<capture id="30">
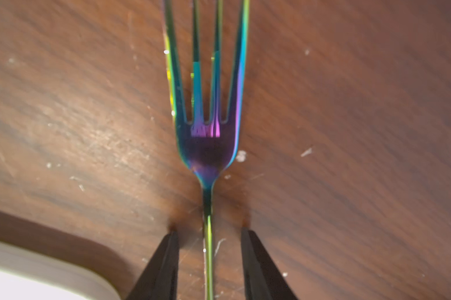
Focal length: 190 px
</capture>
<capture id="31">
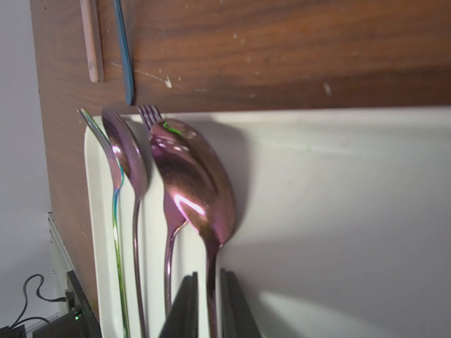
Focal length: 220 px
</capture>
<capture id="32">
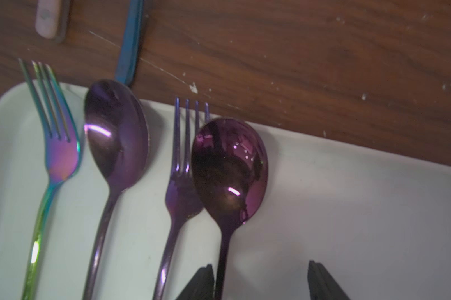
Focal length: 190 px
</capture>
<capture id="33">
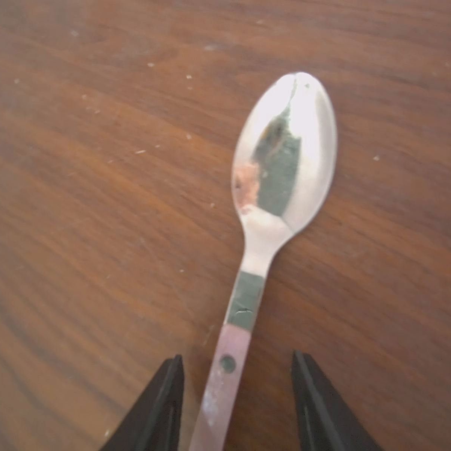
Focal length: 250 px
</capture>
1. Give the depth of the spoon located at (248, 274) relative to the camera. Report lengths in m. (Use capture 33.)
0.099 meters
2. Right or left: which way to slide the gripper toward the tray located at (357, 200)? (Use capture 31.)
Right
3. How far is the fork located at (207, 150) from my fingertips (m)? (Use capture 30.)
0.048 meters
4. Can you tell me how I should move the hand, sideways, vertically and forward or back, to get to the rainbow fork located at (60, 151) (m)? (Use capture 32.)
Left 0.119 meters; up 0.045 meters; forward 0.044 meters
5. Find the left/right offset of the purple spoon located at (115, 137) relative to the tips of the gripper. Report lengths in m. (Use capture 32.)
Left 0.074 meters
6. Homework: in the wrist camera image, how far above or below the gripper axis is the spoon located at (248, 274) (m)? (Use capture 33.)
Up 0.028 meters
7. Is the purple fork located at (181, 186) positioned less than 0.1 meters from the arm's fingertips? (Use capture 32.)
Yes
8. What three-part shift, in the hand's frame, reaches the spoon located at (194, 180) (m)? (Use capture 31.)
Left 0.003 meters; up 0.044 meters; forward 0.008 meters
